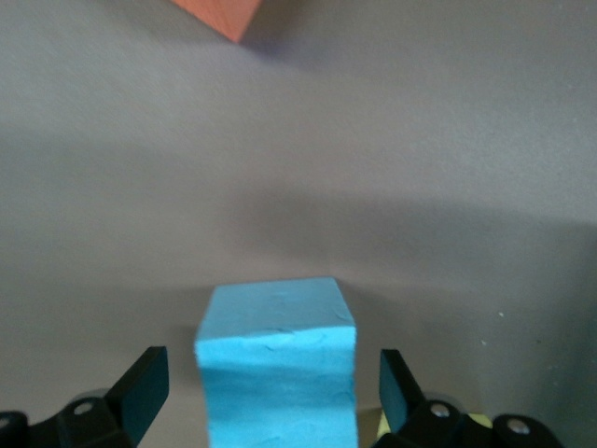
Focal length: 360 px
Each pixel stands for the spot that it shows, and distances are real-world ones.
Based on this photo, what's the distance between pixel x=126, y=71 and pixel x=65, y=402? 179 mm
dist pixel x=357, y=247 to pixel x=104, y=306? 137 mm
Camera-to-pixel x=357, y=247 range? 191 mm
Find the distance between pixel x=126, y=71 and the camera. 167 mm
